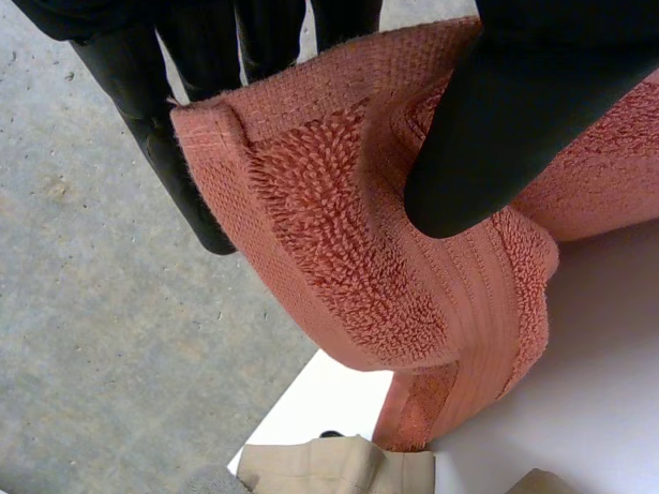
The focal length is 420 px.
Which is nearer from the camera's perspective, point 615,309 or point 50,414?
point 615,309

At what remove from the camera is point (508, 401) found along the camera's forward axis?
12.65 inches

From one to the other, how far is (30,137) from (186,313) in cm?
28.6

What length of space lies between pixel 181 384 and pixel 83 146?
337mm

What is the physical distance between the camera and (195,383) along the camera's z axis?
0.586 m

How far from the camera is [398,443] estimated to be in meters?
0.345

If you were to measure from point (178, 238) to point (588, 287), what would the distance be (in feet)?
1.561

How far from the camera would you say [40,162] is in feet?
1.668

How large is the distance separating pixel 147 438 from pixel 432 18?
767mm

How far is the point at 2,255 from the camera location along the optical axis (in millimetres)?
502

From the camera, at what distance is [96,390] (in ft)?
1.786

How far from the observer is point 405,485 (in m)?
0.317

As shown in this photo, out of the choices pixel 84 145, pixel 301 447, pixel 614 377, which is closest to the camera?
pixel 614 377

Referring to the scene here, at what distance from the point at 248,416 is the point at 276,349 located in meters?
0.105

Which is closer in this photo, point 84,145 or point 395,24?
point 84,145

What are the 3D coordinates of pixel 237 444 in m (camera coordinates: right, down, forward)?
(-0.134, 0.288, 0.610)

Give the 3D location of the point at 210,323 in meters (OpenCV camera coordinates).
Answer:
(-0.166, 0.107, 0.588)

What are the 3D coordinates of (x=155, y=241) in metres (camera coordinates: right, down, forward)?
(-0.231, -0.007, 0.558)

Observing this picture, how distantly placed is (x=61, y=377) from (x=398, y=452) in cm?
44.0

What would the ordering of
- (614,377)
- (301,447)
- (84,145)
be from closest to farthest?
(614,377), (301,447), (84,145)

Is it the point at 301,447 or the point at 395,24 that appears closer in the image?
the point at 301,447

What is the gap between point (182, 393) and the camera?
58.0 cm

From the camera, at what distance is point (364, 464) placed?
0.318 metres
